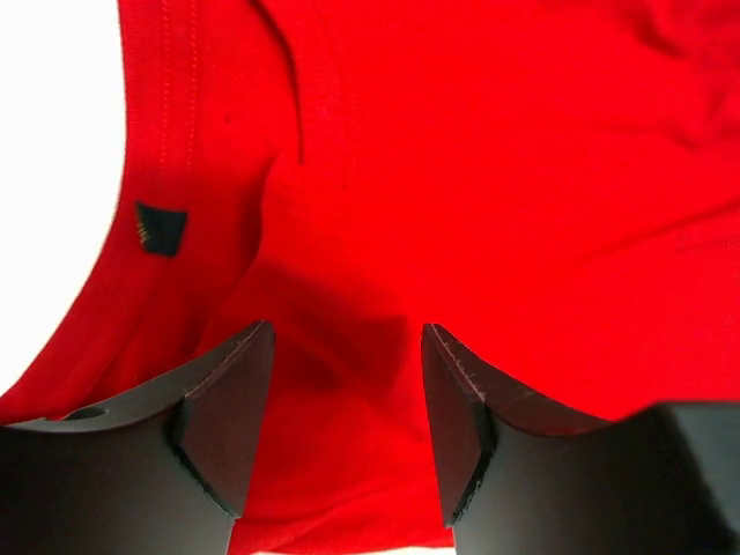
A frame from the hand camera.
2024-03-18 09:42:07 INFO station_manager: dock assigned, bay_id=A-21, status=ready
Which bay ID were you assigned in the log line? The assigned bay ID is A-21.
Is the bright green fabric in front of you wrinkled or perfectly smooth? The fabric is wrinkled, but it is red rather than green.
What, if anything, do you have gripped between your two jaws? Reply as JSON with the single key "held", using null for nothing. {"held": null}
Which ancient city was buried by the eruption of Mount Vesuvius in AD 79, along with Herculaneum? Pompeii
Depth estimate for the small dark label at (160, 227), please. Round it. Approximately 16 cm.
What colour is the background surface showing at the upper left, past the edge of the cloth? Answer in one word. White
